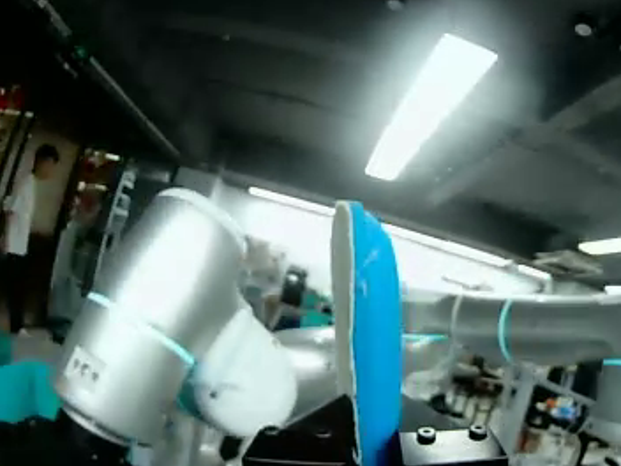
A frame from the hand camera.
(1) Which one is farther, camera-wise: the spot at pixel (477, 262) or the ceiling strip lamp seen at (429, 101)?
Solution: the spot at pixel (477, 262)
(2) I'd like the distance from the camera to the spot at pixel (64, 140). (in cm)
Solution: 356.7 cm
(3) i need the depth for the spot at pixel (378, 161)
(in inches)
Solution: 127.6 in
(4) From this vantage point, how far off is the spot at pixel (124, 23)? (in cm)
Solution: 271.3 cm
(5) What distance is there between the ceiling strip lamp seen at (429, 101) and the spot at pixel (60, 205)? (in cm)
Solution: 403.1 cm
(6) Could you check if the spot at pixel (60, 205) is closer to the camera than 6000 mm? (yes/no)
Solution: yes
